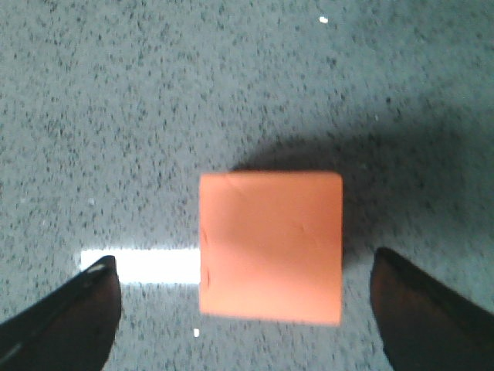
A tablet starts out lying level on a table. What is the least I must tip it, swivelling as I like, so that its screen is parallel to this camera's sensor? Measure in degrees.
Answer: 9
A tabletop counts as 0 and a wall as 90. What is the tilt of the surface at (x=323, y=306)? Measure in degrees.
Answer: 1
